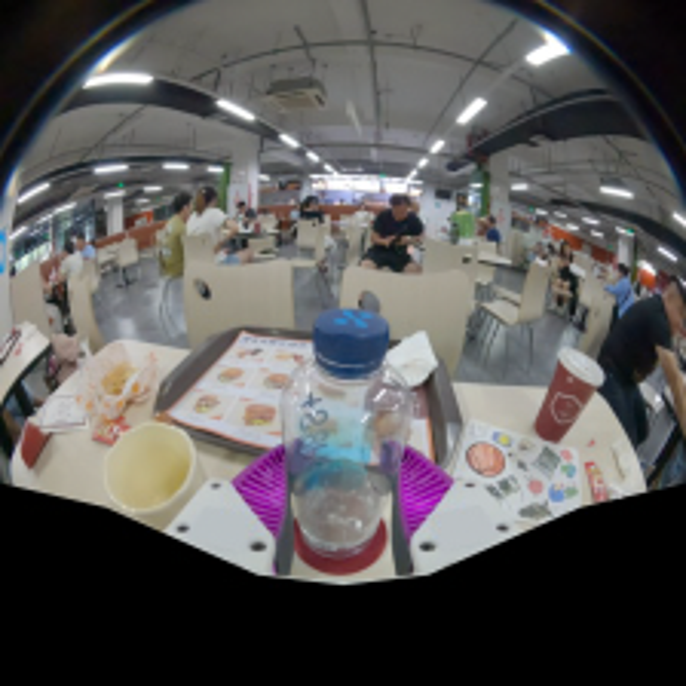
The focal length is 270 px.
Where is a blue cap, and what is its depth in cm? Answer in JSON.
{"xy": [347, 344], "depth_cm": 8.6}
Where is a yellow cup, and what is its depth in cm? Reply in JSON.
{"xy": [154, 470], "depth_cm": 18.1}
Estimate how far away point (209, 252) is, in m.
1.81
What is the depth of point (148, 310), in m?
2.70
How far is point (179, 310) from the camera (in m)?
2.71
